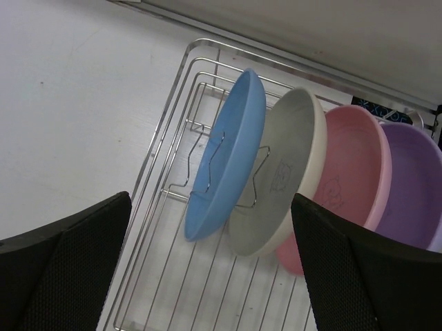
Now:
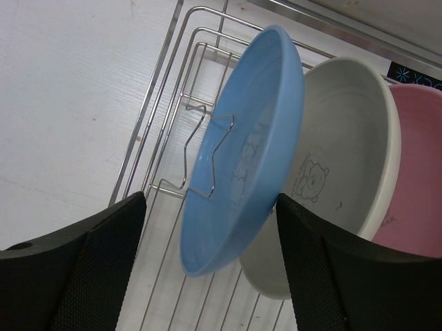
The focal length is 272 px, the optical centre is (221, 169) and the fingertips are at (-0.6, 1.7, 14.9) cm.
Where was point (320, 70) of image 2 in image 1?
[284, 99]
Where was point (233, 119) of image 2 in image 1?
[223, 135]
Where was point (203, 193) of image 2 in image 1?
[201, 191]
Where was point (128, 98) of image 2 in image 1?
[145, 125]
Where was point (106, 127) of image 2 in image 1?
[128, 146]
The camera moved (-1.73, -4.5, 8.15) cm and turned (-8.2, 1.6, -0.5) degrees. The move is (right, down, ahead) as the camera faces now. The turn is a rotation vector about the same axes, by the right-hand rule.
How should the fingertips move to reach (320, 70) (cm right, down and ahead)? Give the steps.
Same point in image 1: (284, 99)
Lens distortion: small
With the camera's turn undone = (284, 99) rotated by (8.2, -1.6, 0.5) degrees = (280, 57)
Disparity in x = 280 - 320 = -40 px
Pixels from centre = 280 - 221 = 59 px
Depth = (focal length · move right - pixels from centre · move ahead) / disparity = (272 · (-1.73) - 59 · 8.15) / (-40) = (-470.56 - 480.85) / (-40) = -951.41 / (-40) = 23.8 cm
Right of the camera = (x - centre x) · depth / focal length = (320 - 221) · 23.8 / 272 = 8.7 cm
Down from the camera = (y - centre y) · depth / focal length = (70 - 169) · 23.8 / 272 = -8.7 cm
From the fingertips = (right, down, depth) - fingertips = (8.7, -8.7, 23.8) - (-0.6, 1.7, 14.9) = (9.3, -10.4, 8.9) cm
Would closing now pinch that exact spot? no
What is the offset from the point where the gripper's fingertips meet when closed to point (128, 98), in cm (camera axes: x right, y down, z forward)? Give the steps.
Same point in image 1: (145, 125)
Lens distortion: small, but the parallax is too slight for a reliable depth
Estimated depth ≈ 32.0 cm
Right of the camera ≈ -11.1 cm
Down from the camera ≈ -8.4 cm
From the fingertips = (right, down, depth) - fingertips = (-11.1, -8.4, 32.0) - (-0.6, 1.7, 14.9) = (-10.5, -10.1, 17.1) cm
Would closing now pinch that exact spot? no
